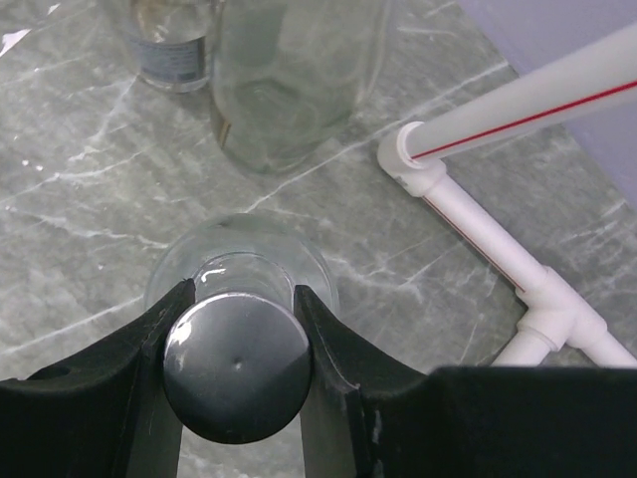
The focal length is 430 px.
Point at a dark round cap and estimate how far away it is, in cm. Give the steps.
Location: (237, 363)
Opposite edges: (237, 292), (237, 443)
Size in pixels = 443 - 292 = 151 px
Actual size ≈ 3.3 cm
Distance from the camera = focal length · actual size / size in pixels = 430 · 3.3 / 151 = 9.4 cm
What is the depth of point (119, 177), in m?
0.325
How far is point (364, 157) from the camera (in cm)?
34.8
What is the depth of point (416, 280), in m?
0.353
